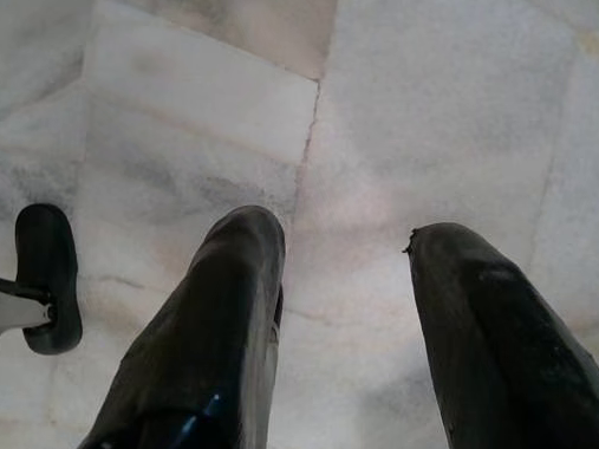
The range from the camera to the spot at pixel (38, 268) is 613 mm.
The z-distance from the camera to the spot at pixel (258, 156) is 636 mm.
Relative to the camera, the spot at pixel (76, 344) sits at a depth of 644 mm.
As the crow flies, the spot at pixel (258, 156) to the spot at pixel (76, 344) is 347 mm.
From the viewpoint of this photo, the spot at pixel (63, 196) is 641 mm away.
The distance from the camera to the spot at pixel (317, 352) is 654 mm.
